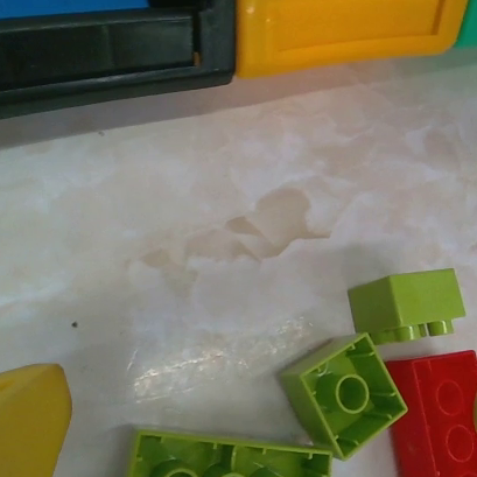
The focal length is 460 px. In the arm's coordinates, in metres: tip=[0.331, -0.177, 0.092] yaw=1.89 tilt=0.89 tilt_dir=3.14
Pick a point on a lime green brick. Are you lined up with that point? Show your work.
Lime green brick: at (174, 464)
Spot straight below the gripper: (189, 396)
Offset right in the picture ~ -0.007 m
Offset up in the picture ~ -0.020 m
Picture right, in the arm's axes = (cos(yaw), sin(yaw)) = (cos(1.89), sin(1.89)) = (-0.314, 0.949)
Picture up, in the arm's axes = (-sin(yaw), cos(yaw)) = (-0.949, -0.314)
Move = offset right * picture right + offset up * picture up = -0.007 * (-0.314, 0.949) + (-0.020) * (-0.949, -0.314) = (0.021, 0.000) m
New position = tip + move = (0.331, -0.177) + (0.021, 0.000) = (0.352, -0.177) m
Length of the move = sqrt(0.021**2 + 0.000**2) = 0.021 m
Lined up (within 0.02 m)? 0.021 >= 0.02, so no
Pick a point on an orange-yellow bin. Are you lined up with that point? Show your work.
Orange-yellow bin: at (405, 4)
Spot straight below the gripper: (189, 396)
Offset right in the picture ~ 0.075 m
Offset up in the picture ~ 0.162 m
Picture right, in the arm's axes = (cos(yaw), sin(yaw)) = (cos(1.89), sin(1.89)) = (-0.314, 0.949)
Picture up, in the arm's axes = (-sin(yaw), cos(yaw)) = (-0.949, -0.314)
Move = offset right * picture right + offset up * picture up = 0.075 * (-0.314, 0.949) + 0.162 * (-0.949, -0.314) = (-0.177, 0.020) m
New position = tip + move = (0.331, -0.177) + (-0.177, 0.020) = (0.154, -0.157) m
Length of the move = sqrt((-0.177)**2 + 0.020**2) = 0.178 m
Lined up (within 0.02 m)? 0.178 >= 0.02, so no
